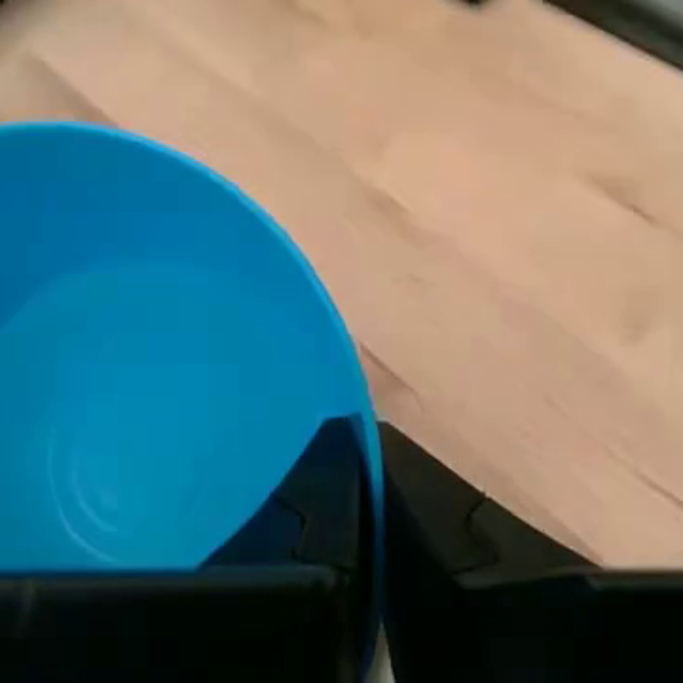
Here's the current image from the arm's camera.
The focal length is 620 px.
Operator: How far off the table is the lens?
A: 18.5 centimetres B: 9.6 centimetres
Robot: A
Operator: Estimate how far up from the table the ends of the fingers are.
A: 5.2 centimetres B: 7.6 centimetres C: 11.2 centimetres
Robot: B
